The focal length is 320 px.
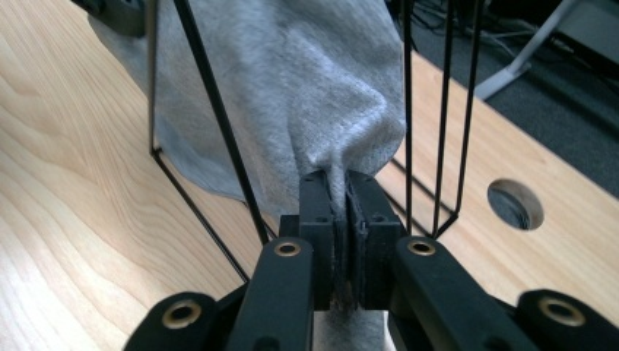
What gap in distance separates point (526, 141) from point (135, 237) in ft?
1.17

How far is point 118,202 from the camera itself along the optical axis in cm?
22.6

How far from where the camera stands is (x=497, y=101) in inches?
52.67

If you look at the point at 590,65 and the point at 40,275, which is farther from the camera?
the point at 590,65

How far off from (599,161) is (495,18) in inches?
35.11

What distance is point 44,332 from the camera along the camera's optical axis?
0.592ft

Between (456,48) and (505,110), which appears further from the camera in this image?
(456,48)

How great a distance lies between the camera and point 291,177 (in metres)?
0.11

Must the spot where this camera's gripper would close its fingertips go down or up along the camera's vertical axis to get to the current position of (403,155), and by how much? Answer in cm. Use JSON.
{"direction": "up", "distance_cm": 2.4}

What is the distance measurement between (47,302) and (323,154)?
0.657 ft

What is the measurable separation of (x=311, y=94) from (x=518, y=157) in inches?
10.88

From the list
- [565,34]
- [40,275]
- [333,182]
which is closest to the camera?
[333,182]

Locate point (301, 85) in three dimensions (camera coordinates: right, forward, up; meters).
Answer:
(-0.003, 0.112, 0.032)

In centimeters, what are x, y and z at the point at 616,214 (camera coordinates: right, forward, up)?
(27.4, 28.1, -3.5)

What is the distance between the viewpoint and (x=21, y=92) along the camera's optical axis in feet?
0.87

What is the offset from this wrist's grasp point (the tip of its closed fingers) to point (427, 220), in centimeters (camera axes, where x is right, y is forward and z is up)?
(8.5, 13.9, -2.9)

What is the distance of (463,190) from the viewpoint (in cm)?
27.2

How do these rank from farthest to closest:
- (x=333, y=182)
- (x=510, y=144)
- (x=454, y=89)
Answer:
(x=454, y=89)
(x=510, y=144)
(x=333, y=182)

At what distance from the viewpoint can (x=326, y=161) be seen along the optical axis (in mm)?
102

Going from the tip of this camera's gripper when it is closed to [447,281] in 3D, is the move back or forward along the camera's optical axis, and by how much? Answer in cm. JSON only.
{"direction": "back", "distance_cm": 5.4}

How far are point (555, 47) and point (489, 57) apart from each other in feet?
1.37

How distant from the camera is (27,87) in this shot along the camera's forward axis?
0.883 feet

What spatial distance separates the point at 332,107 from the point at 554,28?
1547mm

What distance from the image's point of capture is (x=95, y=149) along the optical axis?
24.6 centimetres

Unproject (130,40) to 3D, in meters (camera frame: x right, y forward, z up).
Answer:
(-0.091, 0.161, 0.069)

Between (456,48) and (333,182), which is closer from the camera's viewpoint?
(333,182)

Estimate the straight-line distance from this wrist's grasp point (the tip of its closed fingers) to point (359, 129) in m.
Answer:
0.03
